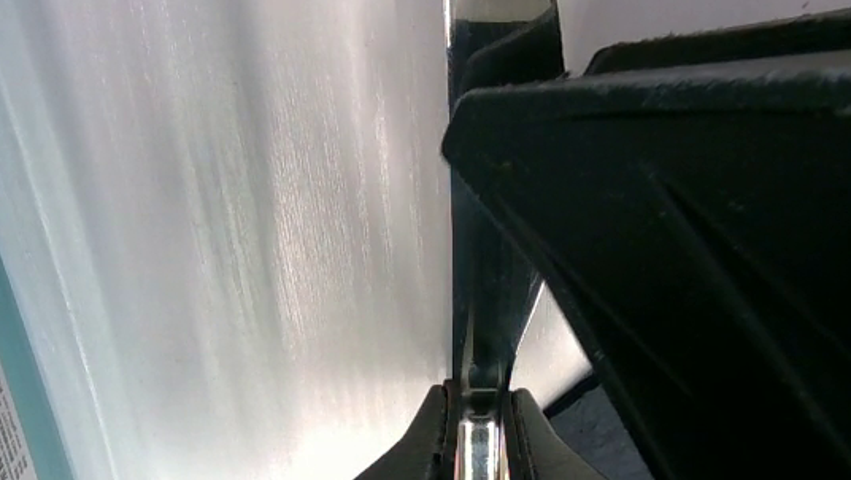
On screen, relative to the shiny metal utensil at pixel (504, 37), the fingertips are lower.
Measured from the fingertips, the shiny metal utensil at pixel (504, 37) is 0.081 metres away.
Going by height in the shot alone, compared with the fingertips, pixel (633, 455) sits lower.
